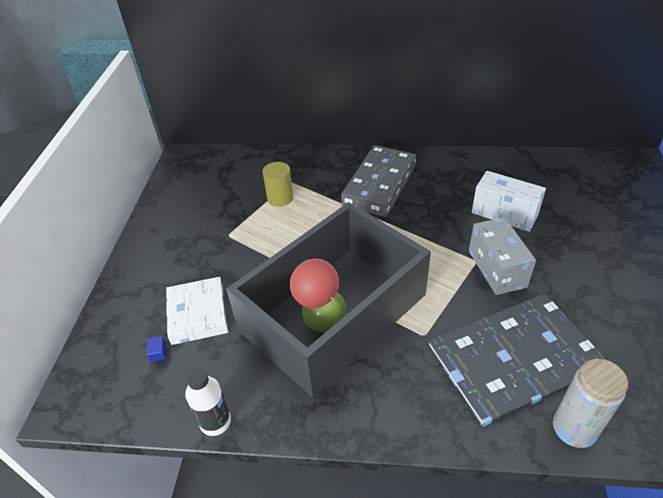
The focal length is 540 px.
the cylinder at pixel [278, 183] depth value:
119.5 cm
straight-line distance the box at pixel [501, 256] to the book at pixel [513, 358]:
18.8 cm
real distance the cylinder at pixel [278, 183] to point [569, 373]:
68.7 cm
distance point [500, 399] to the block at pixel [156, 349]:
58.9 cm
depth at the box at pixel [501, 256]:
99.7 cm
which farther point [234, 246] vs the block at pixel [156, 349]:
point [234, 246]
